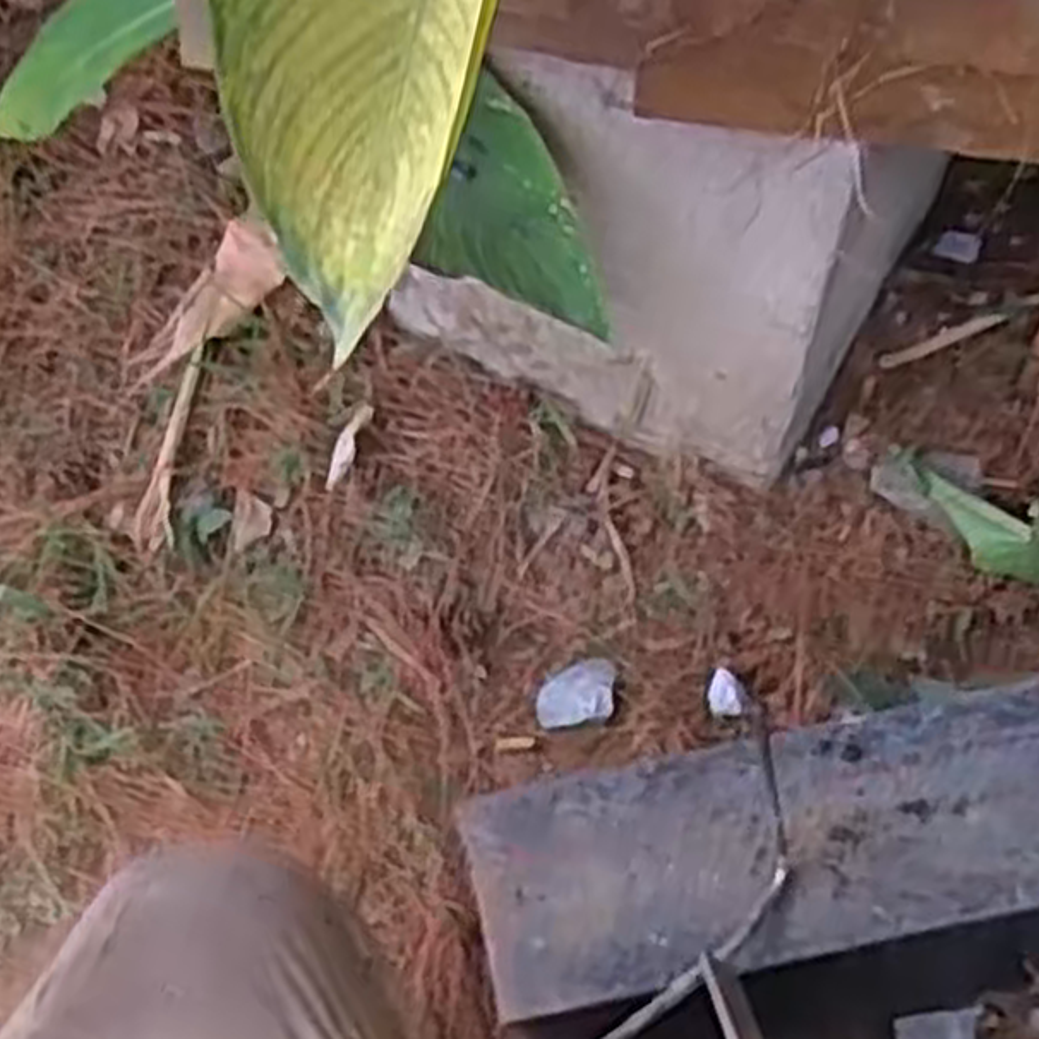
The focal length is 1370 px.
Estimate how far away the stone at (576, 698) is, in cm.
83.9
